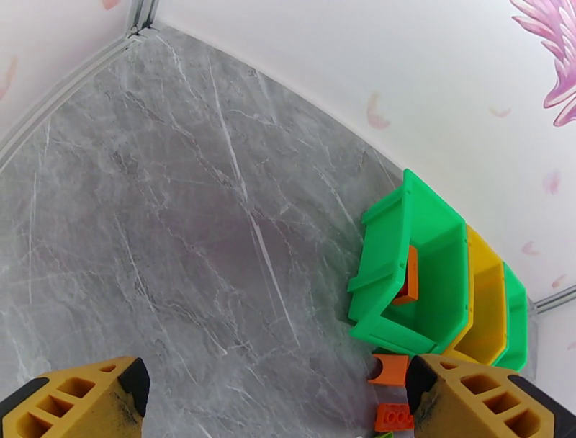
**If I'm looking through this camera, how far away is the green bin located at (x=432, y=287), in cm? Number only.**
32.7

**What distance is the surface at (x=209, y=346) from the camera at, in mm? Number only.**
222

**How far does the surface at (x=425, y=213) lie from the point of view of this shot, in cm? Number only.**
33.9

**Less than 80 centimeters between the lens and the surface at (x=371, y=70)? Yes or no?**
Yes.

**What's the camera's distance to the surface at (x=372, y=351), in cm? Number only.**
28.8

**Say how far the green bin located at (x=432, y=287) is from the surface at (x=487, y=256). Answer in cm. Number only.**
12.5

